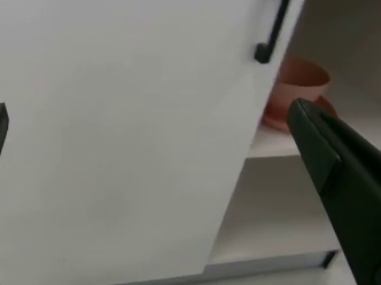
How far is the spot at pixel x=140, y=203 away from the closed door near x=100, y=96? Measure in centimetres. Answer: It's about 19.7 cm.
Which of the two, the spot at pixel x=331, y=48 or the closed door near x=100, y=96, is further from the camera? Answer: The spot at pixel x=331, y=48 sits farther back.
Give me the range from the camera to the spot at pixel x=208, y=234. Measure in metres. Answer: Looks like 0.667 m.
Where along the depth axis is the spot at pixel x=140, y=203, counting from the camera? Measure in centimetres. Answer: Around 56.1 cm.
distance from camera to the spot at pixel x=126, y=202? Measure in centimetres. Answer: The depth is 54.9 cm.
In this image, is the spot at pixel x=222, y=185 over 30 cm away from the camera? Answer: Yes.
